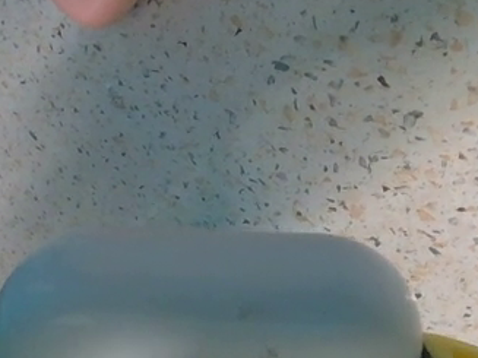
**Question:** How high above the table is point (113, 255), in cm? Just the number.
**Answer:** 9.4

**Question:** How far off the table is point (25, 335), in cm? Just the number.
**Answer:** 10.8

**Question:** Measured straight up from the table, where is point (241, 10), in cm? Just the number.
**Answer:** 0.0

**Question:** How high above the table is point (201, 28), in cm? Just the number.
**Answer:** 0.0

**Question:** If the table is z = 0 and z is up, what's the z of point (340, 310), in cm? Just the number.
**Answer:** 8.2

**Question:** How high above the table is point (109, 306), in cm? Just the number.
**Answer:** 10.0

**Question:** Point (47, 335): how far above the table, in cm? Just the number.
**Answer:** 10.7

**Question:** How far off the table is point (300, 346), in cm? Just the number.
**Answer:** 8.9

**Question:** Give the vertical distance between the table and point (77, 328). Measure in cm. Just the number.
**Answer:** 10.4

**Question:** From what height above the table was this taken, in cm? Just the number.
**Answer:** 13.5

